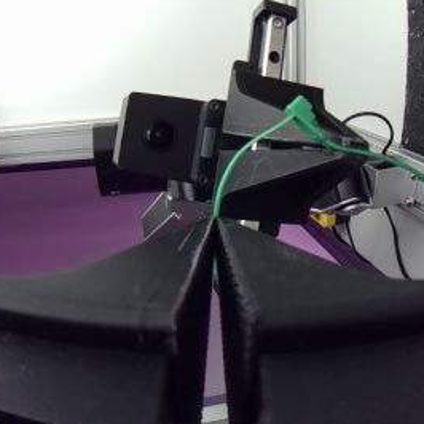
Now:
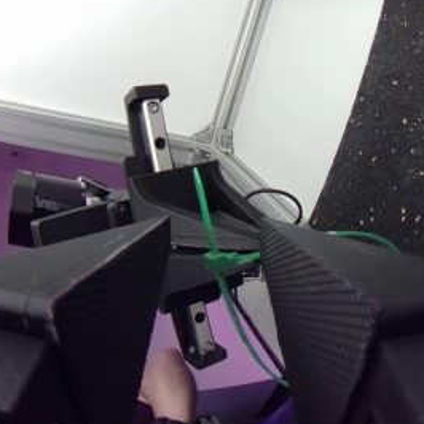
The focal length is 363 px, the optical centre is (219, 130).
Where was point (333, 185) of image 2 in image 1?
[414, 99]
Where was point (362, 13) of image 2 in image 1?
out of view
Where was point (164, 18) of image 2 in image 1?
[211, 2]
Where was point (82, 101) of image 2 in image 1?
hidden
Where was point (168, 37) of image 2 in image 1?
[219, 19]
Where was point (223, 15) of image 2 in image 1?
out of view
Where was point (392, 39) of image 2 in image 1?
out of view
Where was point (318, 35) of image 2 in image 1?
out of view
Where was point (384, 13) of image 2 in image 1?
out of view
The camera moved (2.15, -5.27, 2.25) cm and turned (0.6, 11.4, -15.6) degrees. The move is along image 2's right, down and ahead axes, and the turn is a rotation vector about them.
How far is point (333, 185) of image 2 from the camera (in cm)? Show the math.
Same point in image 1: (414, 99)
Lens distortion: too large to triangulate
Depth ≈ 48.5 cm
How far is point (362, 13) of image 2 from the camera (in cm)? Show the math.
Same point in image 1: out of view, so can't triangulate
Depth ≈ 50.2 cm
